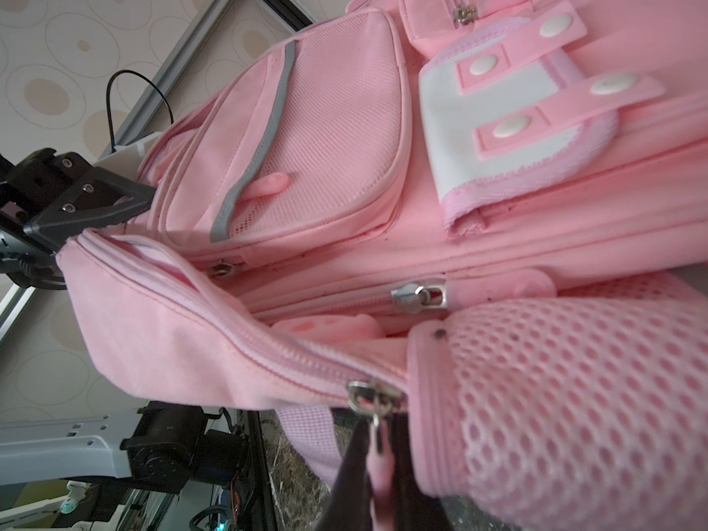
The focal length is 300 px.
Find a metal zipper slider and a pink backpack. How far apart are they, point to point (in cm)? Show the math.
Metal zipper slider: at (421, 295), depth ≈ 10.5 cm
Pink backpack: at (444, 157), depth ≈ 11.6 cm
Gap across the image ≈ 5.0 cm
Depth gap = 11.6 - 10.5 = 1.1 cm
Total distance = √(gap across the image² + depth gap²) = √(5.0² + 1.1²) = 5.1 cm
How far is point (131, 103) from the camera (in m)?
0.607
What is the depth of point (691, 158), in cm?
8.7
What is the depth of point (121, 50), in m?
0.593
